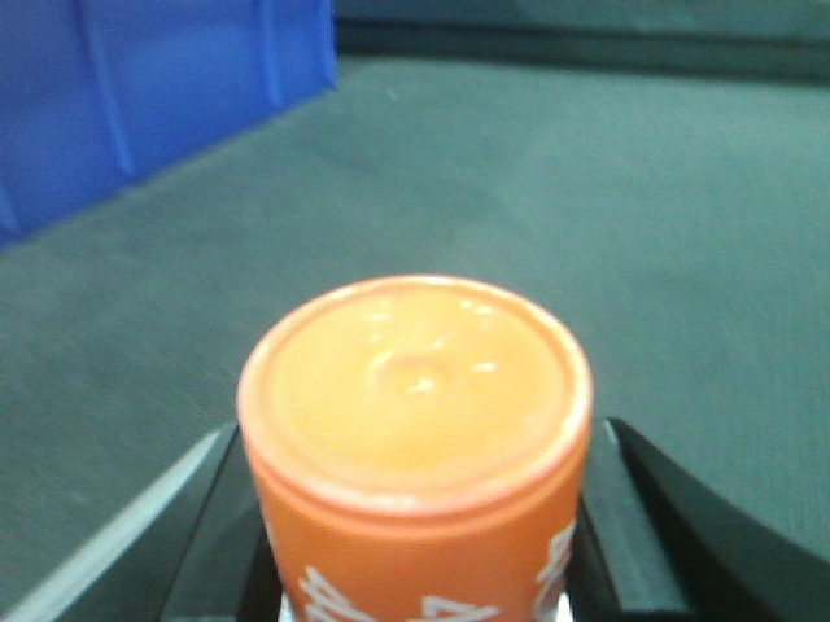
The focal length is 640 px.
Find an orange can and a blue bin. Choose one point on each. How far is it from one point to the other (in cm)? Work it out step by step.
Orange can: at (416, 407), depth ≈ 7.4 cm
Blue bin: at (119, 87), depth ≈ 46.3 cm
Offset in the image plane ≈ 26.5 cm
Depth offset = 46.3 - 7.4 = 38.9 cm
Total distance = sqrt(offset in the image plane^2 + depth offset^2) = sqrt(26.5^2 + 38.9^2) = 47.1 cm
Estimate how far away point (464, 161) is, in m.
0.527
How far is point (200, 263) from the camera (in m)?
0.393
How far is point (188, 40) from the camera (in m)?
0.512
